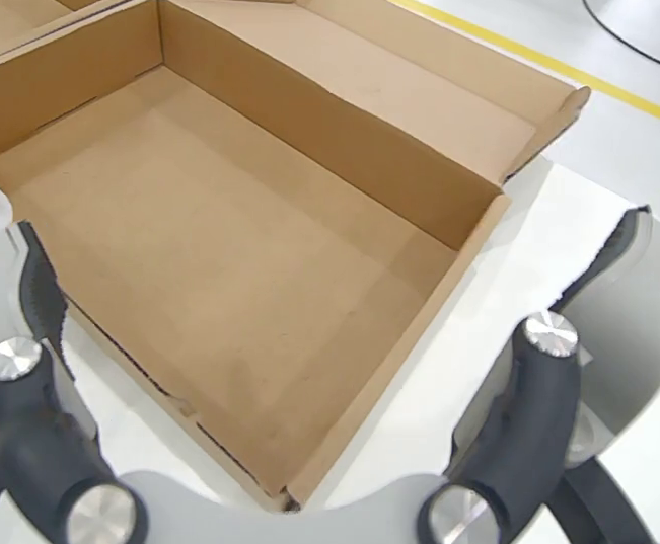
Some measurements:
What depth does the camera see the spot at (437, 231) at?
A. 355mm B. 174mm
A.
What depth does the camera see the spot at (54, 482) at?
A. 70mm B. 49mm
A.
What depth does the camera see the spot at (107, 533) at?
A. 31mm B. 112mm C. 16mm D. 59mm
D.
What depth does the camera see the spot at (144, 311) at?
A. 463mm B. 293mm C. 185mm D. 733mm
B.
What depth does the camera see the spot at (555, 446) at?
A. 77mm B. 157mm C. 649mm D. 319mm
A.
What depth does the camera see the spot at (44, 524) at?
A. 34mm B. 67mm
B.
